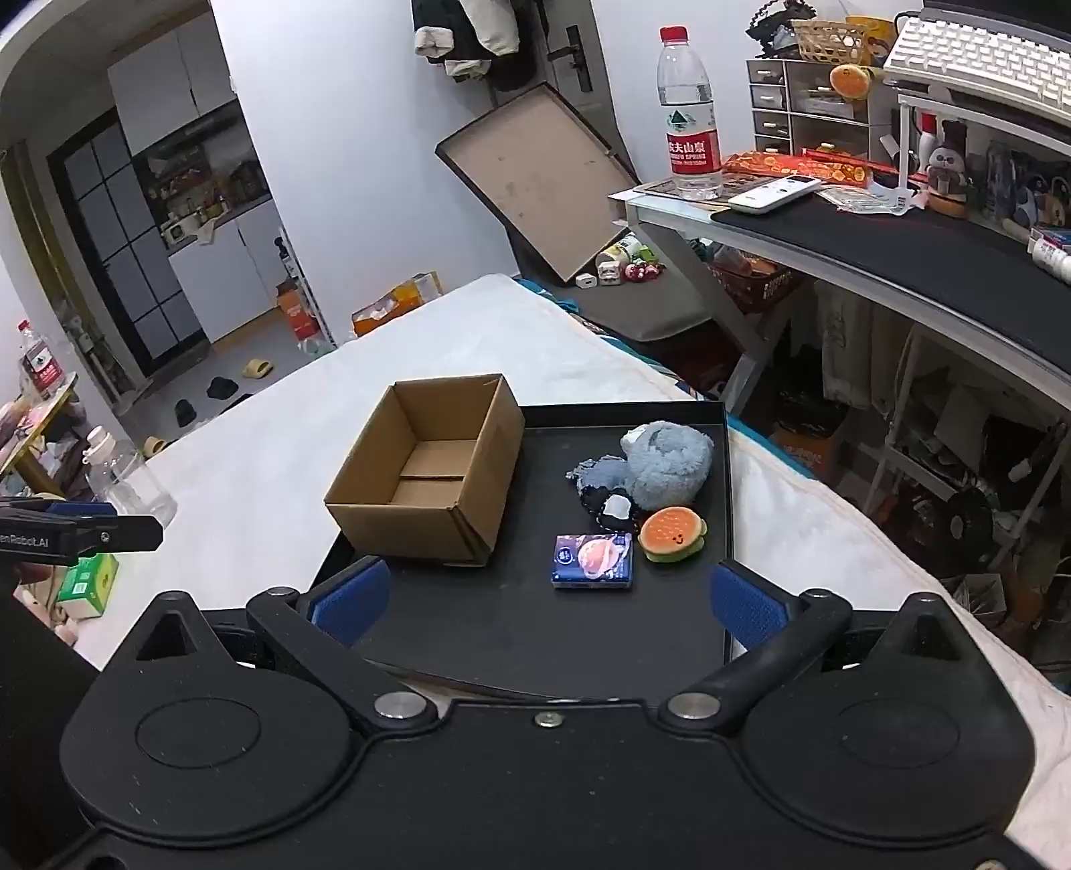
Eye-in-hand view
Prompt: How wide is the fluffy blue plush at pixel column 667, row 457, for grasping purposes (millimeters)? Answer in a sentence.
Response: To grasp the fluffy blue plush at pixel column 667, row 457, the gripper must open about 79 millimeters.

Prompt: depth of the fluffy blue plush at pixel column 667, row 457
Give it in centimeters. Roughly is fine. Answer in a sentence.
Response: The range from the camera to the fluffy blue plush at pixel column 667, row 457 is 45 centimeters.

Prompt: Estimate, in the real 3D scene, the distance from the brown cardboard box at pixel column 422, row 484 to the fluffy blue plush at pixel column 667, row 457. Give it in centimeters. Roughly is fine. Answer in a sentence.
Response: A straight line from the brown cardboard box at pixel column 422, row 484 to the fluffy blue plush at pixel column 667, row 457 would be 29 centimeters long.

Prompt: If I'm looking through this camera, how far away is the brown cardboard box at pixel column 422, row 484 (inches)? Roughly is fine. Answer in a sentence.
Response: The brown cardboard box at pixel column 422, row 484 is at a depth of 23 inches.

